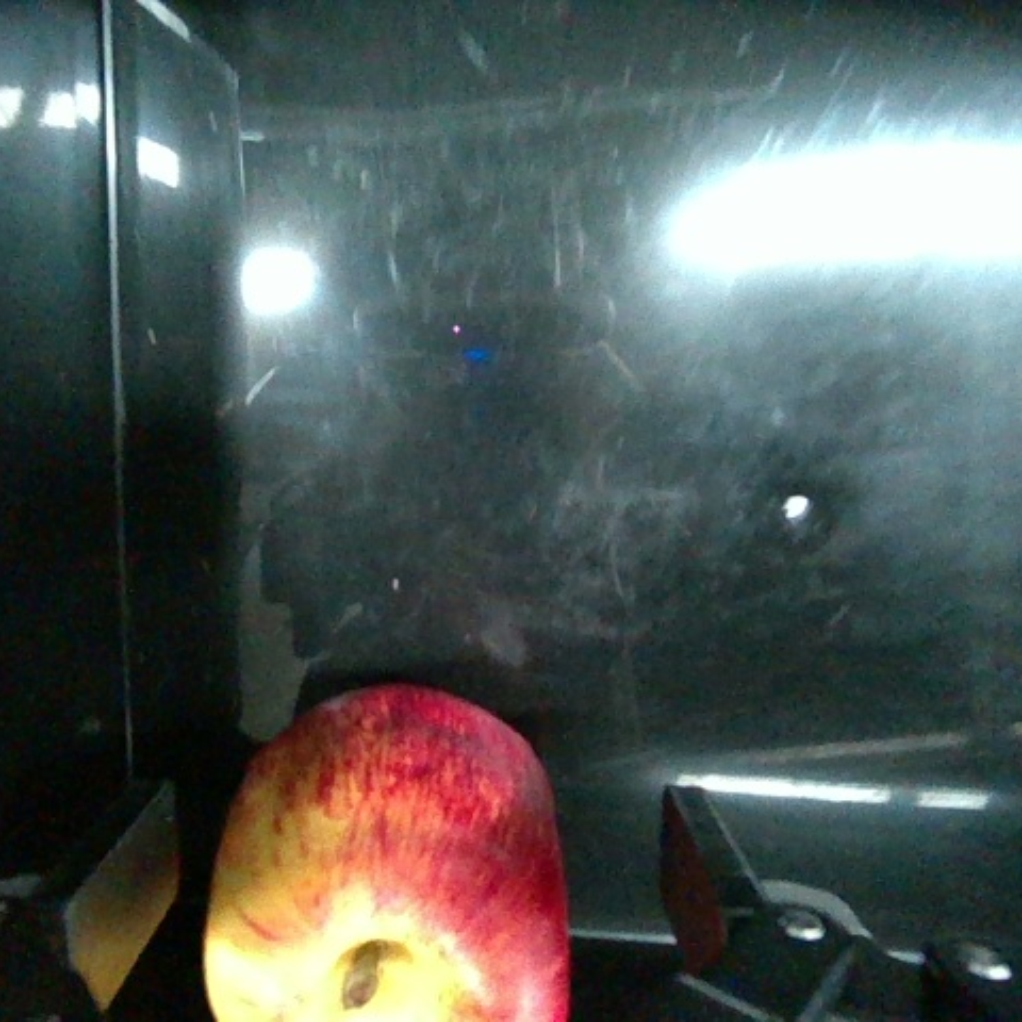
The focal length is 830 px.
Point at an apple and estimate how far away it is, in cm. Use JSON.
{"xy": [386, 888], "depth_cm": 13.5}
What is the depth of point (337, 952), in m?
0.13
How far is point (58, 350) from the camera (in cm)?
15.8
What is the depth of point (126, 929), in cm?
12.9
